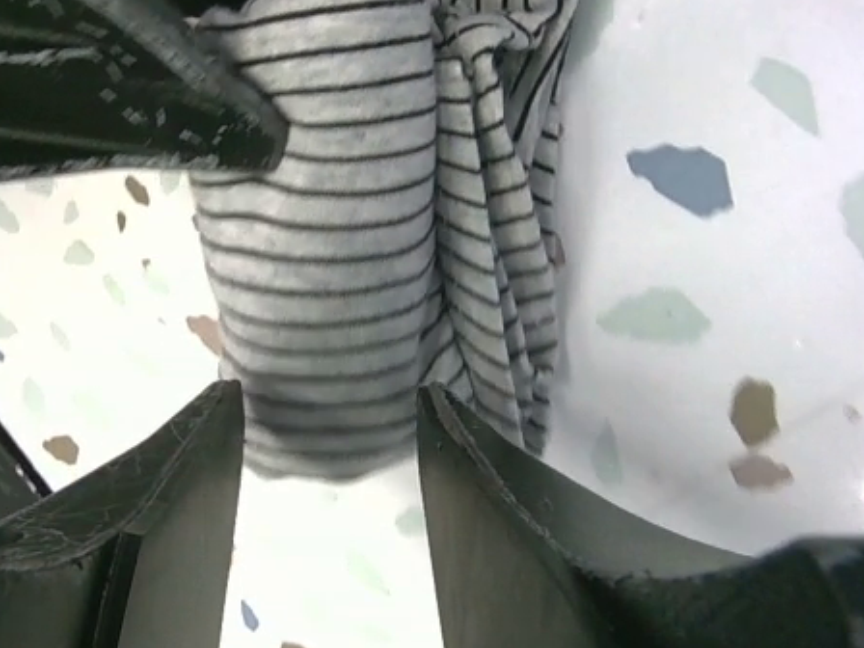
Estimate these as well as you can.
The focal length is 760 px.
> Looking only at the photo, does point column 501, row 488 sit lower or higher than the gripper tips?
Lower.
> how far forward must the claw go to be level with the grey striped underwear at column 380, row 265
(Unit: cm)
About 1.2 cm.
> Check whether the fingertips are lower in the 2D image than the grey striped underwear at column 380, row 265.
Yes.
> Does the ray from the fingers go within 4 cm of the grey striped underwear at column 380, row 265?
Yes.
